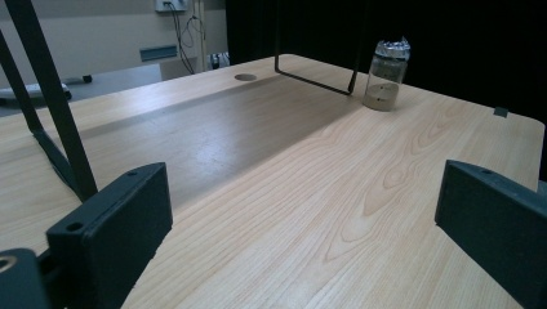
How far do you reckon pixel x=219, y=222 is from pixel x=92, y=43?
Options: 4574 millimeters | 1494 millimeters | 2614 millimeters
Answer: 1494 millimeters
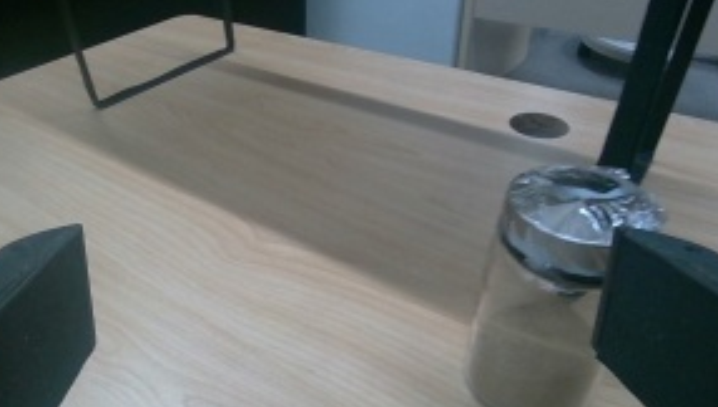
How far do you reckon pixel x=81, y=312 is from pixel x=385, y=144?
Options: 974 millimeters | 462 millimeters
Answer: 462 millimeters
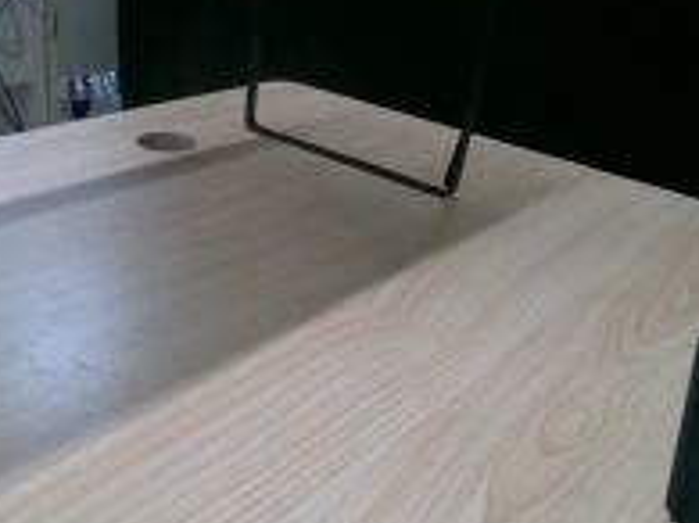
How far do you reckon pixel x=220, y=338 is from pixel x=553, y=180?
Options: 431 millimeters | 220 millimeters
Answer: 431 millimeters
